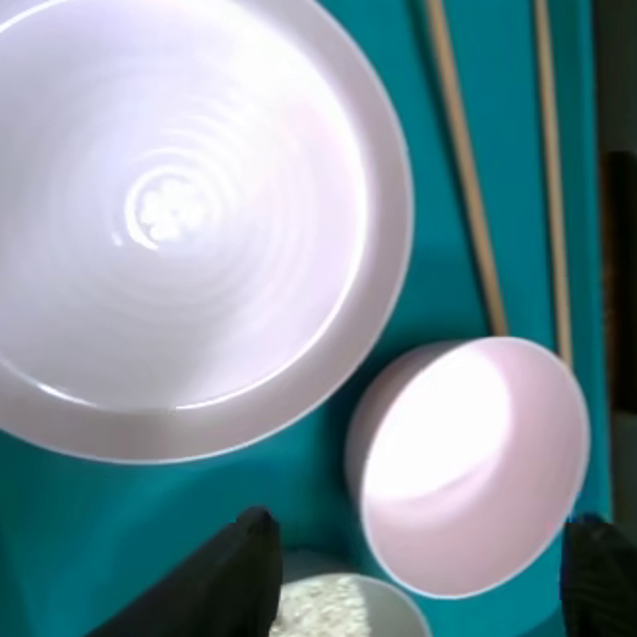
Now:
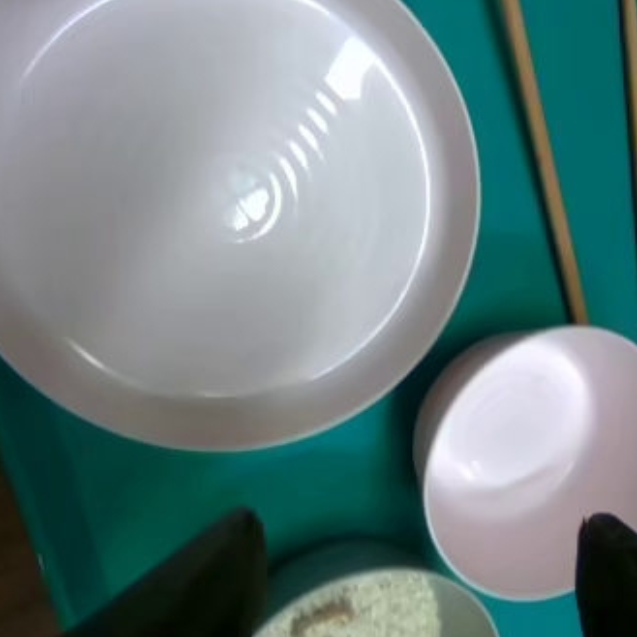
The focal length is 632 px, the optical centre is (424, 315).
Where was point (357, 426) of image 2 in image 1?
[287, 437]
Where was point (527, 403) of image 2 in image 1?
[451, 411]
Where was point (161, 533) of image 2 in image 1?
[85, 554]
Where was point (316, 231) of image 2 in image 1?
[252, 245]
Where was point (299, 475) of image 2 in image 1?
[230, 488]
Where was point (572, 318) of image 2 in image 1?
[491, 330]
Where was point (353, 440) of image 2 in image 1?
[285, 451]
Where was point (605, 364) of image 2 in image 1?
[524, 374]
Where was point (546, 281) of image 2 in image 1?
[468, 296]
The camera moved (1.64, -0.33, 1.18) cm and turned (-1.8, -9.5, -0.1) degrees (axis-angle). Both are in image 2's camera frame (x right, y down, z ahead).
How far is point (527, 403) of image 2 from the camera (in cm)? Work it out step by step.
Same point in image 1: (451, 411)
Lens distortion: small
Corrected for the turn = (451, 411) rotated by (1.8, 9.5, 0.1) degrees = (557, 393)
Disparity in x = 557 - 527 = 30 px
Pixels from centre = 557 - 424 = 133 px
Depth = (focal length × move right - pixels from centre × move ahead) / disparity = (632 × 1.64 - 133 × 1.18) / 30 = (1036.48 - 156.94) / 30 = 879.54 / 30 = 29.3 cm
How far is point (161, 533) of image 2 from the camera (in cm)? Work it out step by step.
Same point in image 1: (85, 554)
Lens distortion: small
Corrected for the turn = (85, 554) rotated by (1.8, 9.5, 0.1) degrees = (212, 515)
Disparity in x = 212 - 161 = 51 px
Pixels from centre = 212 - 424 = -212 px
Depth = (focal length × move right - pixels from centre × move ahead) / disparity = (632 × 1.64 - (-212) × 1.18) / 51 = (1036.48 - (-250.16)) / 51 = 1286.64 / 51 = 25.2 cm
